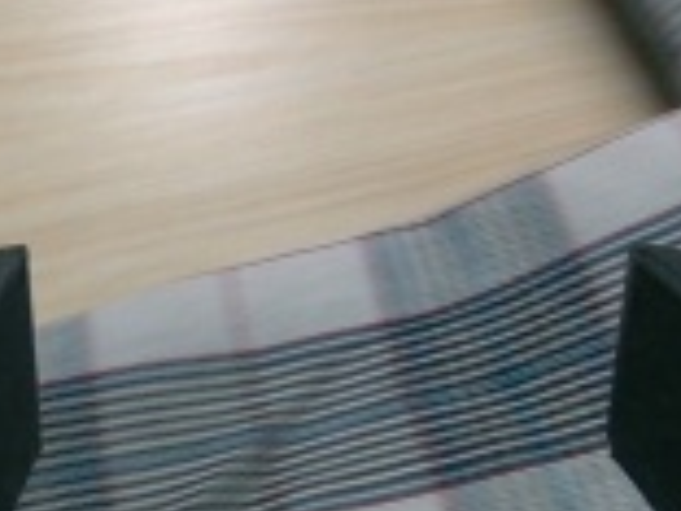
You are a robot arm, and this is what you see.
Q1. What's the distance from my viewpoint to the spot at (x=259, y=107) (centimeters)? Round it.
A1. The spot at (x=259, y=107) appears at a camera distance of 22 centimeters.

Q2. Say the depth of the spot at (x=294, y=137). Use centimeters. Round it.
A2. The spot at (x=294, y=137) appears at a camera distance of 21 centimeters.

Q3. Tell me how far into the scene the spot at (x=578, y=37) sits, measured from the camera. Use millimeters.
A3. In camera coordinates, the spot at (x=578, y=37) has a depth of 233 millimeters.

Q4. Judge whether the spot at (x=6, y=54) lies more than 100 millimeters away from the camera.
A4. yes

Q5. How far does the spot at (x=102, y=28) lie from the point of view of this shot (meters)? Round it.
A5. The distance between the lens and the spot at (x=102, y=28) is 0.23 meters.

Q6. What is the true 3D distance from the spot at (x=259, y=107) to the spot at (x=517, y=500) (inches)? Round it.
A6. Between the spot at (x=259, y=107) and the spot at (x=517, y=500), the distance is 4 inches.

